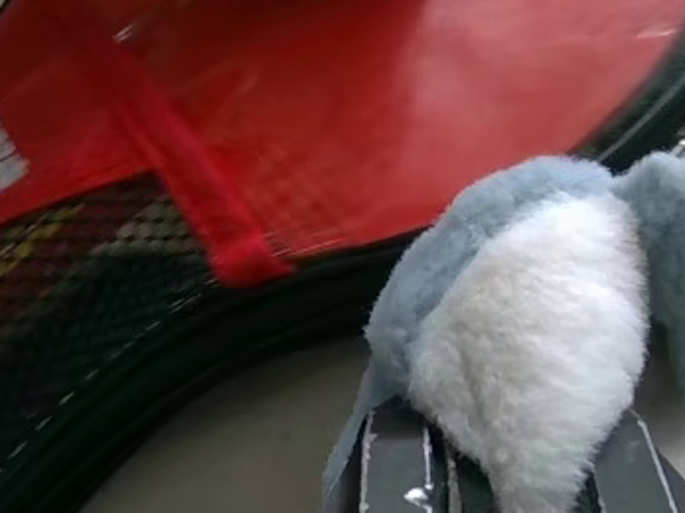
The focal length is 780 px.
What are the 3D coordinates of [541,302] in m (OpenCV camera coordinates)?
(0.019, 0.004, 0.073)

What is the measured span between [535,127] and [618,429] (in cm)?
7.8

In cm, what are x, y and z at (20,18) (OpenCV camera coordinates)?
(-7.7, -5.7, 19.9)

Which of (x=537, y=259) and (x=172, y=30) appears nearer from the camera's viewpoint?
(x=537, y=259)

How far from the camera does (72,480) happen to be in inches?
6.07

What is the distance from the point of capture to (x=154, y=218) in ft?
0.512

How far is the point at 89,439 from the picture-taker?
0.501 feet

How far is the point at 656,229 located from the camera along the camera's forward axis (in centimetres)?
8.1

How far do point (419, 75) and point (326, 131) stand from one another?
0.021 metres

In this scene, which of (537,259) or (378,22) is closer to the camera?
(537,259)

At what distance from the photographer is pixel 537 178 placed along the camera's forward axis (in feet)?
0.295

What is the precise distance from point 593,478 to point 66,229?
129 millimetres

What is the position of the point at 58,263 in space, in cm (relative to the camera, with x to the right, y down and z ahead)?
(-5.7, 0.2, 16.2)

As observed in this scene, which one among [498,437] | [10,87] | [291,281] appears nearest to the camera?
[498,437]

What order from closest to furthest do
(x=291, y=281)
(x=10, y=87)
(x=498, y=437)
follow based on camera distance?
(x=498, y=437) < (x=291, y=281) < (x=10, y=87)

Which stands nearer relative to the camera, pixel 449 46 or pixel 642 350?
pixel 642 350

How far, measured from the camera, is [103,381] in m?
0.150

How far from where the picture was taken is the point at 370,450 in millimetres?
71

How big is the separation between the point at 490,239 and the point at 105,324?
9.3 centimetres

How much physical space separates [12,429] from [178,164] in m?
0.060

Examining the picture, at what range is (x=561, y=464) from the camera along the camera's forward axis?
0.214 feet

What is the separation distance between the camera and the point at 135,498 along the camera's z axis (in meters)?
0.149

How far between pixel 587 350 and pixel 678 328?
0.017 m
